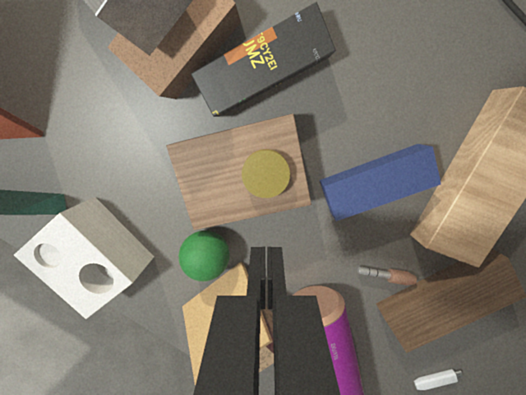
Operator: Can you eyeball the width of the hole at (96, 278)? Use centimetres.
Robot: 2.8 cm.
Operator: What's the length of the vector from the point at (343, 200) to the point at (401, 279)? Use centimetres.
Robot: 9.8 cm.
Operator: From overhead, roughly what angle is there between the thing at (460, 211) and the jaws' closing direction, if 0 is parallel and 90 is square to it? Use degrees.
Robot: 69 degrees.
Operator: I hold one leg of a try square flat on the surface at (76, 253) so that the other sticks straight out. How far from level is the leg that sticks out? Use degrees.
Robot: 90 degrees.
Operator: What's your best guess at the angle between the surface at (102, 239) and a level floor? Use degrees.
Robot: 90 degrees.
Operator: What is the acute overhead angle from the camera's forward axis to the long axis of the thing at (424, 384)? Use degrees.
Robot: 65 degrees.
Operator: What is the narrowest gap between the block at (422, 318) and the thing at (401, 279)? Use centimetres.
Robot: 0.6 cm.
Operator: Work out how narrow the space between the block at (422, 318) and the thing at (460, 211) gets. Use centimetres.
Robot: 0.9 cm.
